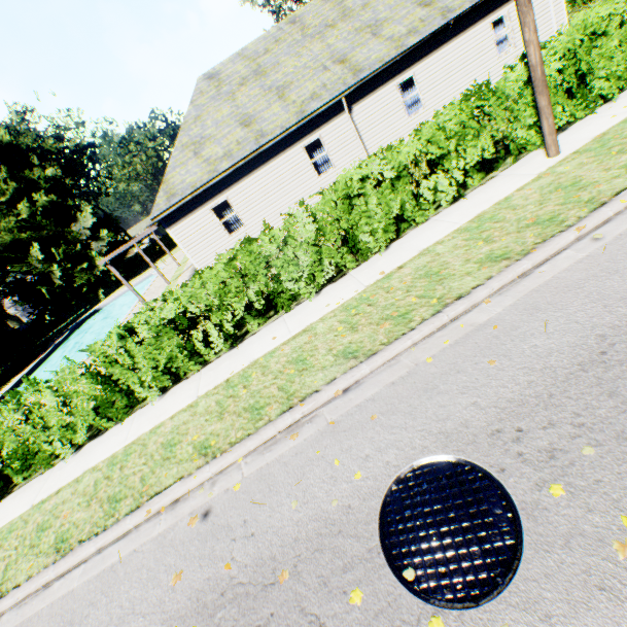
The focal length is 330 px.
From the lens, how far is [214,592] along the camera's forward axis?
3.30 meters

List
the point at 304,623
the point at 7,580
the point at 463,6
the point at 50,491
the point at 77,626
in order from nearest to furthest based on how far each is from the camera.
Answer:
the point at 304,623
the point at 77,626
the point at 7,580
the point at 50,491
the point at 463,6

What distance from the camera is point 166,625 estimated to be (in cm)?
329

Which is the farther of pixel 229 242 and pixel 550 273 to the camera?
pixel 229 242

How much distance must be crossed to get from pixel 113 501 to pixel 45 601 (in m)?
1.27

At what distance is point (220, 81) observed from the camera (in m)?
16.6

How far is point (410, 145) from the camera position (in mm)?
6978

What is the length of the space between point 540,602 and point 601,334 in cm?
250

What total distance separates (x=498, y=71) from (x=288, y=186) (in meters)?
11.3

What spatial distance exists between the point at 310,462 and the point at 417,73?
56.6ft

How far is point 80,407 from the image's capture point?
7108 millimetres

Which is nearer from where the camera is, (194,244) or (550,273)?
(550,273)

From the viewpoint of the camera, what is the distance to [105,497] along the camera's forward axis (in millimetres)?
5437

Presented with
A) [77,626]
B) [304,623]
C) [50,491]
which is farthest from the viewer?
[50,491]

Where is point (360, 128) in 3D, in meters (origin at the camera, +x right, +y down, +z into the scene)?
(2.17, -8.49, 15.09)

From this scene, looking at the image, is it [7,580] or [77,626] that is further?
[7,580]

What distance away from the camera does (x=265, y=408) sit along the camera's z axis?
16.7 feet

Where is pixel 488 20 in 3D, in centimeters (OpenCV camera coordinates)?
(778, -1304, 1467)

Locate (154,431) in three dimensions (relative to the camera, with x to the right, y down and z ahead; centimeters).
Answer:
(-305, 228, 633)

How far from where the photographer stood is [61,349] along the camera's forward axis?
2726 centimetres

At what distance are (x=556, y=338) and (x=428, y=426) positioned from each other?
167 centimetres

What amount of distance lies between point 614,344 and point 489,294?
62.9 inches

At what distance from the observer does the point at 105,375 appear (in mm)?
7246
